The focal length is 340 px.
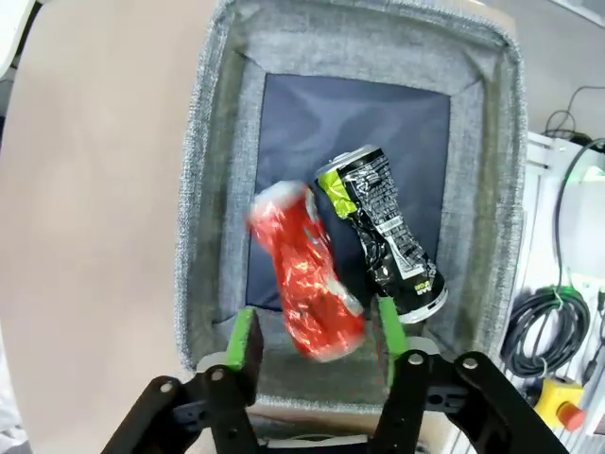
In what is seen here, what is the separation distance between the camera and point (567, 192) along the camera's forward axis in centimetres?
37.4

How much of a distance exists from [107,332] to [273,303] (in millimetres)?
187

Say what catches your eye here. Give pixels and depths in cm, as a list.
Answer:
- red can (308, 274): 23.0 cm
- black can (384, 227): 24.0 cm

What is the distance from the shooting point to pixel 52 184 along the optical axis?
30.5 centimetres

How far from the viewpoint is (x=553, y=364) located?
401mm

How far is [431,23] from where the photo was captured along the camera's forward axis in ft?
0.700

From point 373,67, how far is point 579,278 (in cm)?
42.1

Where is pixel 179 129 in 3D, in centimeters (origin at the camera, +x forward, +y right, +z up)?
(29.3, -11.4, 9.5)

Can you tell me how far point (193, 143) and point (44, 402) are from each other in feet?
1.364

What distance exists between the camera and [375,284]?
0.251m

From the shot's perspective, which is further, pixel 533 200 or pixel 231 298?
pixel 533 200

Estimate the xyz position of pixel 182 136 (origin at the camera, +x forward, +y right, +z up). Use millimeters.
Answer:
(295, -110, 88)

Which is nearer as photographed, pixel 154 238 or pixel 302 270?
pixel 302 270

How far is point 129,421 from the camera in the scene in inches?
3.15

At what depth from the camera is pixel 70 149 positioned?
301mm

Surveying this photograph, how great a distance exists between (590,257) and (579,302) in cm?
9.2

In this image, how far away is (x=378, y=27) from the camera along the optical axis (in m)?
0.230

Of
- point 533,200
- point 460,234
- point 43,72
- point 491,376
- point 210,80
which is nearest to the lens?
point 491,376
